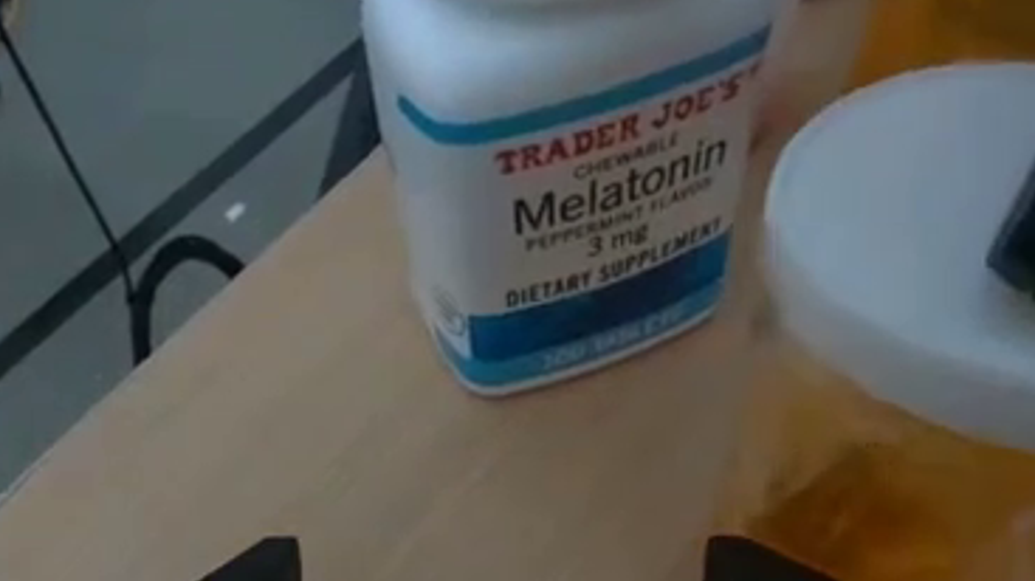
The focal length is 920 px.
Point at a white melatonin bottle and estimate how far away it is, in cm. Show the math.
Position in the image: (571, 145)
Endpoints: (384, 150), (745, 150)
Apparent span = 745 - 384 = 361 px
Real span ≈ 4.8 cm
Distance = focal length × real span / apparent span = 920 × 4.8 / 361 = 12.2 cm
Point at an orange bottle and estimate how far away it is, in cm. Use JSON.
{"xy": [980, 475], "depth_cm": 7.6}
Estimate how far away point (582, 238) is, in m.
0.124
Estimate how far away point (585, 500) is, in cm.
12.5
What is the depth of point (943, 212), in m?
0.074
